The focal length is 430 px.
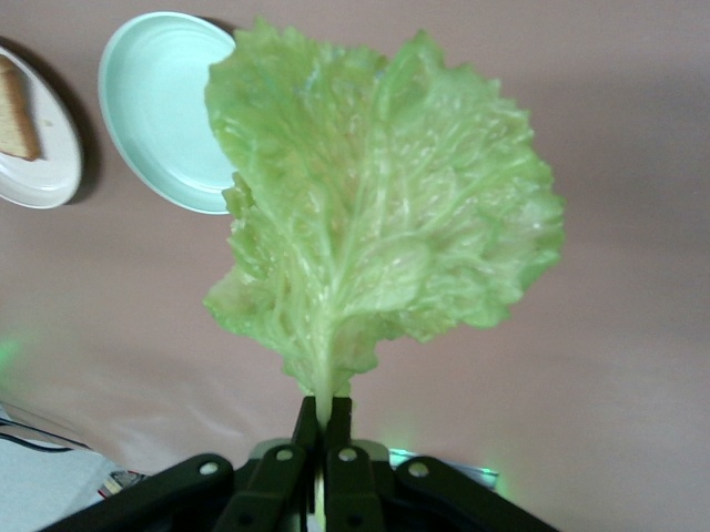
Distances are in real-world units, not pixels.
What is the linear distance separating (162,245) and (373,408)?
1.245 ft

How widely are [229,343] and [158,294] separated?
0.12 metres

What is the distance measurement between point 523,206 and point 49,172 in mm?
603

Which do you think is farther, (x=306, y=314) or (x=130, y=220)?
(x=130, y=220)

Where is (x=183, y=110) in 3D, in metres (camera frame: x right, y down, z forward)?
(-0.182, -0.164, 0.445)

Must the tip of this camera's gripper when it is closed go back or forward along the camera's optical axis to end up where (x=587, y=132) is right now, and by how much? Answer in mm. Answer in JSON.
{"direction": "forward", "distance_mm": 210}

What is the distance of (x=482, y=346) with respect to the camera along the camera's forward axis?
1.748 feet

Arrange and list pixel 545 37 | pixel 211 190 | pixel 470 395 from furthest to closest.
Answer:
pixel 470 395, pixel 211 190, pixel 545 37

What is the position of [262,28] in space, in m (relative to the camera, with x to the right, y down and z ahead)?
(-0.029, -0.074, 0.131)

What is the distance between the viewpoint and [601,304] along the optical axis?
46.2cm

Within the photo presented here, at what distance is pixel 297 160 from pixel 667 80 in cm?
35.5

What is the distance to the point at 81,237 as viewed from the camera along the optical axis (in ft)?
1.94

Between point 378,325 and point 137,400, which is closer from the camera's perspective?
point 378,325

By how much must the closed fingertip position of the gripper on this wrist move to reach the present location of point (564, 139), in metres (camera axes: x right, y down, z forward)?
(0.195, -0.175, 0.217)

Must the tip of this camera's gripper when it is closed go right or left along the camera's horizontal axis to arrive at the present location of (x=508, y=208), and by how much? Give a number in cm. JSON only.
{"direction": "right", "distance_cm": 5.8}

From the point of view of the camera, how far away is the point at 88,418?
0.87 m

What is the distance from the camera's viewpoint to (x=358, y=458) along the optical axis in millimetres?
117

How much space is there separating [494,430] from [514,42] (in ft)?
1.64

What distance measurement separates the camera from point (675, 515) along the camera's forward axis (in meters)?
0.63

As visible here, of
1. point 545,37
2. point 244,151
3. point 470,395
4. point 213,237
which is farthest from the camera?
point 470,395

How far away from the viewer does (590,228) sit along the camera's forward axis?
1.378 feet

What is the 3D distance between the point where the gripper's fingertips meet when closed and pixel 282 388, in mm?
532

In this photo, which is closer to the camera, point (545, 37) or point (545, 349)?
point (545, 37)

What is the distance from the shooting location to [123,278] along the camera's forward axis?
61.7 cm

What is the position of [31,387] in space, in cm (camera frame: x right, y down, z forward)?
(-65.2, 24.0, 85.0)

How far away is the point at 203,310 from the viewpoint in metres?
0.61

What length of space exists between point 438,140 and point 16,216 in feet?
2.26
